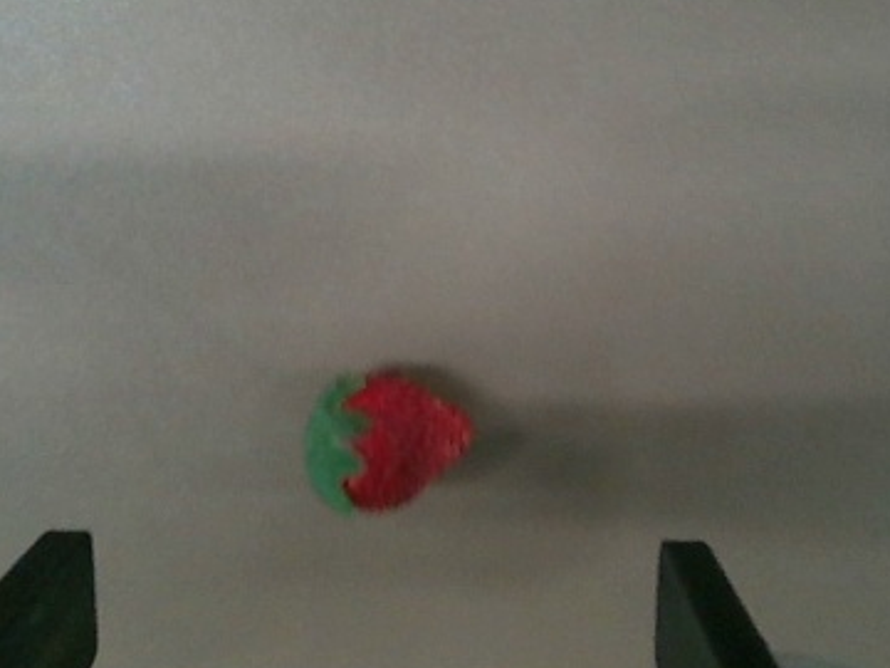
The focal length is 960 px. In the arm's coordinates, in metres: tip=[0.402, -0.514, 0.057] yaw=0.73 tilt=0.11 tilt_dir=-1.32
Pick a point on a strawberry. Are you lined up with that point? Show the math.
Strawberry: at (384, 436)
Spot straight below the gripper: (397, 493)
Gap right in the picture ≈ -0.002 m
Gap up in the picture ≈ 0.011 m
Picture right, in the arm's axes = (cos(yaw), sin(yaw)) = (cos(0.73), sin(0.73)) = (0.745, 0.667)
Picture up, in the arm's axes = (-sin(yaw), cos(yaw)) = (-0.667, 0.745)
Move = gap right × picture right + gap up × picture up = -0.002 × (0.745, 0.667) + 0.011 × (-0.667, 0.745) = (-0.009, 0.007) m
Goal = tip + move = (0.402, -0.514) + (-0.009, 0.007) = (0.393, -0.507) m
Distance to move = √((-0.009)² + 0.007²) = 0.011 m
Lined up (within 0.02 m)? 0.011 < 0.02, so yes
